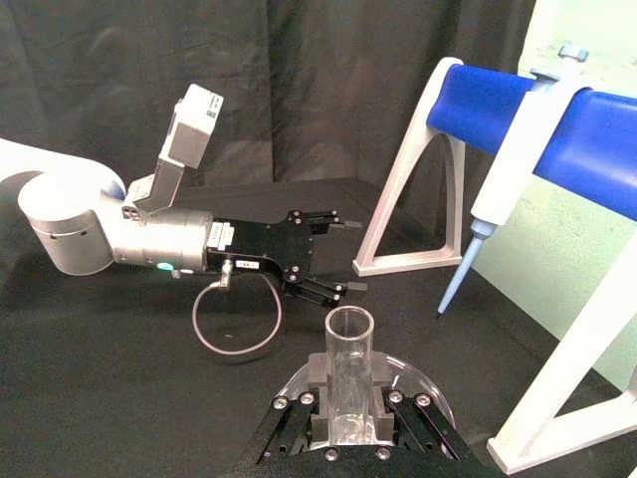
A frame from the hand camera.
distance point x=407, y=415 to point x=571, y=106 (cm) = 27.5
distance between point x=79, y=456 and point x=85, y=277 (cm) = 25.0
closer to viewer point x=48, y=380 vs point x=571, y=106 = point x=571, y=106
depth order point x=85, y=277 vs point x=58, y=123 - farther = point x=58, y=123
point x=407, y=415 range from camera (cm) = 13.3
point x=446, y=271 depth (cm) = 56.0
